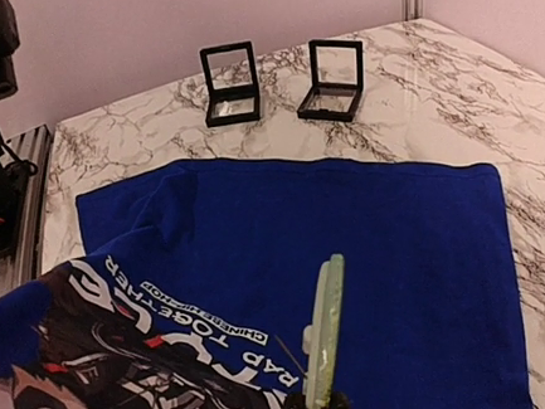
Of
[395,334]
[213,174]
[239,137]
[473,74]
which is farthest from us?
[473,74]

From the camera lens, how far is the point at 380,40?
68.1 centimetres

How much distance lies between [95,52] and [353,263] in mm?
549

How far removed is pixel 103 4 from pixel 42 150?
249 millimetres

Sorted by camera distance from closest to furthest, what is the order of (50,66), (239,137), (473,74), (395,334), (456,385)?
(456,385), (395,334), (239,137), (473,74), (50,66)

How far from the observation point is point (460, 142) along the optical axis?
1.454ft

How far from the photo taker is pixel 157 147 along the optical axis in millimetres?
523

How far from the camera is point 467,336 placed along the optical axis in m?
0.273

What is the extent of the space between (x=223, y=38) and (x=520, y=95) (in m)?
0.487

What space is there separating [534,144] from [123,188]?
0.467 meters

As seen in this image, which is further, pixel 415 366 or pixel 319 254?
pixel 319 254

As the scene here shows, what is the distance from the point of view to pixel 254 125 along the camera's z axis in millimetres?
526

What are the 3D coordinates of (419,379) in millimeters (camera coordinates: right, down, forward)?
(96, 117, 258)

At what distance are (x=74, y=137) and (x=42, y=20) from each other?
0.671 feet

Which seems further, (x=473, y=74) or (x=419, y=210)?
(x=473, y=74)

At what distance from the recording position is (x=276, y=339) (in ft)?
0.979

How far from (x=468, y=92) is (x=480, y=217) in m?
0.249

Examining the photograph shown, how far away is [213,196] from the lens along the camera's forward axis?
16.64 inches

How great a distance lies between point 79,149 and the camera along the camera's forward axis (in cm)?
55.4

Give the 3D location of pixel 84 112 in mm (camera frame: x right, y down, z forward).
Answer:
(-329, -156, 691)

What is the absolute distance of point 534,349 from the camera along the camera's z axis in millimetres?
256

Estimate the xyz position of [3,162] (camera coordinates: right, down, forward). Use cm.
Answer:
(-41.2, -5.9, 56.6)
